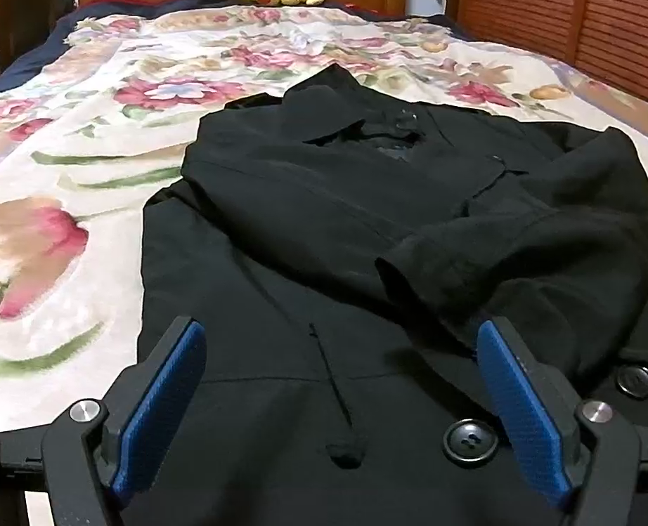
<question>Please report the distance between the lens and point 245,304. Reply in plain English.</question>
<answer>In camera coordinates, point 245,304 has a depth of 239 millimeters.</answer>
<question>Please report the distance between the lens and point 604,109. Reply in plain English.</question>
<answer>Measured from the camera, point 604,109 is 663 millimeters away.</answer>
<question>How far off is point 8,323 from whoever took this picture? Reply in plain English.</question>
<answer>By my estimate, point 8,323 is 217 millimeters from the camera.</answer>
<question>Is point 645,347 nearer the camera than point 235,121 is? (Y/N)</question>
<answer>Y</answer>
<question>Estimate depth: point 188,461. Reply in plain English.</question>
<answer>The depth at point 188,461 is 161 millimeters.</answer>
<question>What's the distance to point 101,254 from the camera position? Reply in plain English.</question>
<answer>From where the picture was taken, point 101,254 is about 280 millimeters away.</answer>
